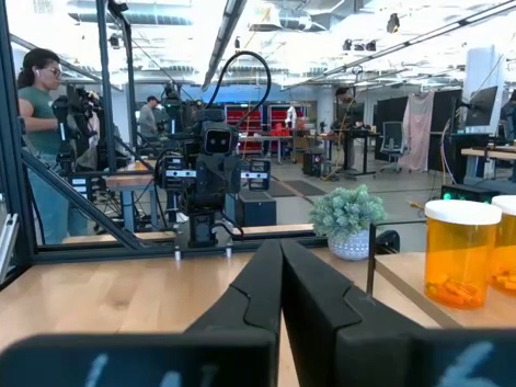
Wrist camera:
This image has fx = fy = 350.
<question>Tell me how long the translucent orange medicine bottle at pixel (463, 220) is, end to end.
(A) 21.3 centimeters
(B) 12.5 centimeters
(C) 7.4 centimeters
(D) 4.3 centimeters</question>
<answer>C</answer>
